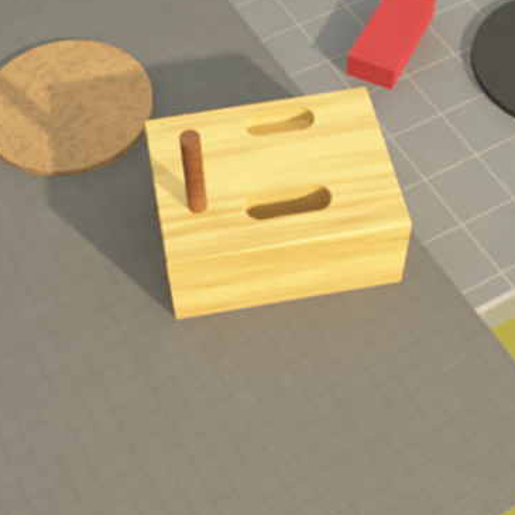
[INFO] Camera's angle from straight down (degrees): 32
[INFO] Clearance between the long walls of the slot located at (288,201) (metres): 0.014
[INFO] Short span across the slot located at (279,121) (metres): 0.013
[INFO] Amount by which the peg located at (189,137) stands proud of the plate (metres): 0.044
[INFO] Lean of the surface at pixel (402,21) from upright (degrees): 90
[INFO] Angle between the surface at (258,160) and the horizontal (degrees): 0
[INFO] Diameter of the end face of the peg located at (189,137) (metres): 0.008
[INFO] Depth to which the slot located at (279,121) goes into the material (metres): 0.008
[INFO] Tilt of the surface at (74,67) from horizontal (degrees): 0
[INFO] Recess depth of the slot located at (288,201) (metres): 0.019
